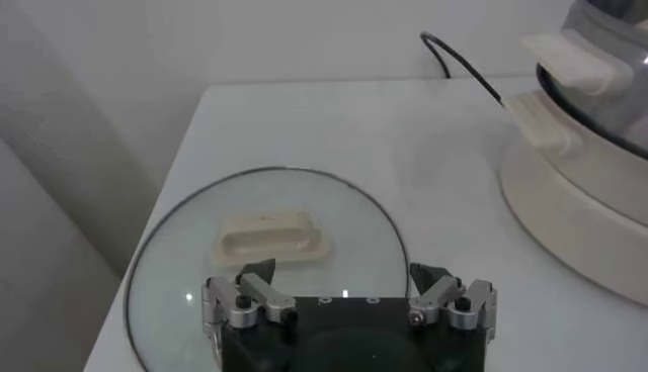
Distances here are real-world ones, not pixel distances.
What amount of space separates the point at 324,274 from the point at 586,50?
284 millimetres

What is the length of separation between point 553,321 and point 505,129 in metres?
0.296

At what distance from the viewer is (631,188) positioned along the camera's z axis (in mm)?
251

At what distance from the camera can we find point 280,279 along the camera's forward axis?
0.319 meters

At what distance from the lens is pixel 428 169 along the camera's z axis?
0.435m

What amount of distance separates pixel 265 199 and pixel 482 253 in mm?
244

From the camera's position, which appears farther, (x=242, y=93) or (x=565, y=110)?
(x=242, y=93)

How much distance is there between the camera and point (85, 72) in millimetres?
558

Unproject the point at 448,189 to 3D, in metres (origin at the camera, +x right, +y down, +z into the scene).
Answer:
(0.151, 0.003, 0.410)

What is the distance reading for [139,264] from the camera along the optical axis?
33.3 centimetres

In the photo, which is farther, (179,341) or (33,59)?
(33,59)

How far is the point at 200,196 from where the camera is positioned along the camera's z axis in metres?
0.398

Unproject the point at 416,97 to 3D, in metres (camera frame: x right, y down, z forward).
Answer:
(0.153, -0.152, 0.560)

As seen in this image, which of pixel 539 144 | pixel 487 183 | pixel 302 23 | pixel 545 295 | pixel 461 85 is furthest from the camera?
pixel 461 85

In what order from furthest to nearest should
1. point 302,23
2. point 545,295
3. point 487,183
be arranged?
point 302,23 > point 487,183 > point 545,295

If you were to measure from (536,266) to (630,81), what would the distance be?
18.4 centimetres

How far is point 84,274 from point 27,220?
0.170 m

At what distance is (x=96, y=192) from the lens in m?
0.749

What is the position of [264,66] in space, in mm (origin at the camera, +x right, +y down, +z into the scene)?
(-106, -211, 580)

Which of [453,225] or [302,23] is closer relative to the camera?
[453,225]

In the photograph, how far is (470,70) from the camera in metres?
0.475

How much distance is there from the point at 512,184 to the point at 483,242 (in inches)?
3.12

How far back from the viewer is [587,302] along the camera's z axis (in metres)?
0.304
